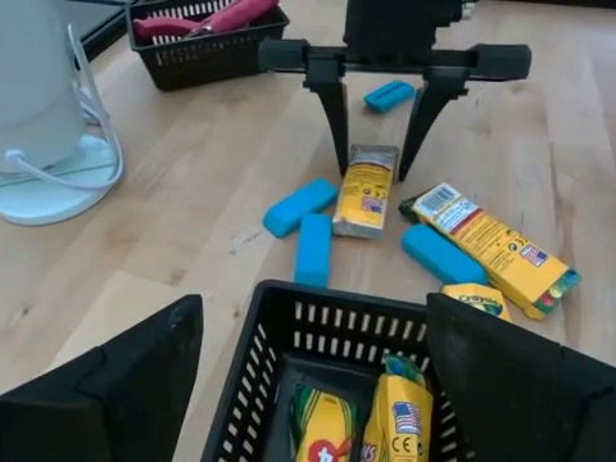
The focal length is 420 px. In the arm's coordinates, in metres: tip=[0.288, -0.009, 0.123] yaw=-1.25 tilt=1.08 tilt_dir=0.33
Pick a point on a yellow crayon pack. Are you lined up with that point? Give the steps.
Yellow crayon pack: at (399, 425)
Spot straight below the gripper: (297, 430)
Error right in the image ≈ 0.046 m
Error up in the image ≈ 0.004 m
Image right, in the arm's axes = (cos(yaw), sin(yaw)) = (cos(-1.25), sin(-1.25)) = (0.315, -0.949)
Image up, in the arm's axes = (-sin(yaw), cos(yaw)) = (0.949, 0.315)
Move = error right × image right + error up × image up = 0.046 × (0.315, -0.949) + 0.004 × (0.949, 0.315) = (0.018, -0.042) m
Goal = tip + move = (0.288, -0.009) + (0.018, -0.042) = (0.306, -0.051) m
Length of the move = √(0.018² + (-0.042)²) = 0.046 m
Lined up (within 0.02 m)? 0.046 ≥ 0.02, so no
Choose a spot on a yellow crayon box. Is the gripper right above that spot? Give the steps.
Yellow crayon box: at (479, 295)
Spot straight below the gripper: (297, 430)
Error right in the image ≈ 0.112 m
Error up in the image ≈ 0.081 m
Image right, in the arm's axes = (cos(yaw), sin(yaw)) = (cos(-1.25), sin(-1.25)) = (0.315, -0.949)
Image up, in the arm's axes = (-sin(yaw), cos(yaw)) = (0.949, 0.315)
Move = error right × image right + error up × image up = 0.112 × (0.315, -0.949) + 0.081 × (0.949, 0.315) = (0.112, -0.081) m
Goal = tip + move = (0.288, -0.009) + (0.112, -0.081) = (0.400, -0.090) m
Length of the move = √(0.112² + (-0.081)²) = 0.138 m
Lined up (within 0.02 m)? 0.138 ≥ 0.02, so no
